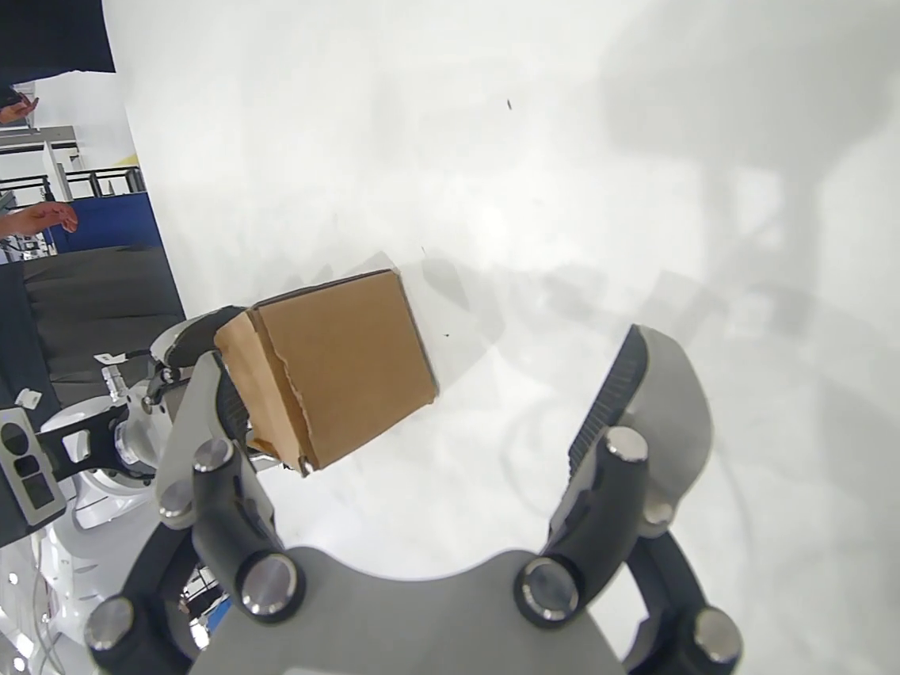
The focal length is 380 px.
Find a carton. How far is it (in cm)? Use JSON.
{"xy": [344, 364], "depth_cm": 18.7}
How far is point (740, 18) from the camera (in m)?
0.093
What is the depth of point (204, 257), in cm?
44.0
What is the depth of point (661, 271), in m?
0.126
